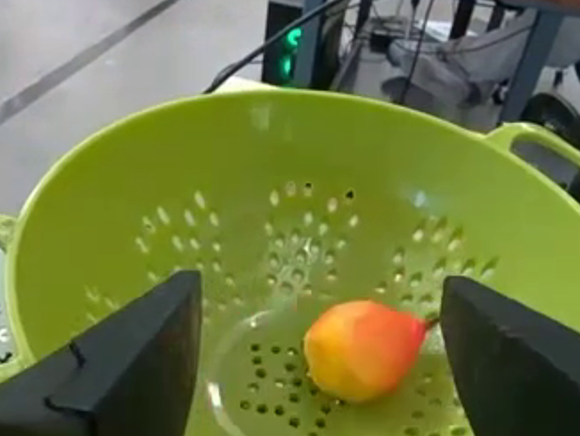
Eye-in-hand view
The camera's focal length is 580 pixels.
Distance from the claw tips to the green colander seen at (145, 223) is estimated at 9.0 cm.
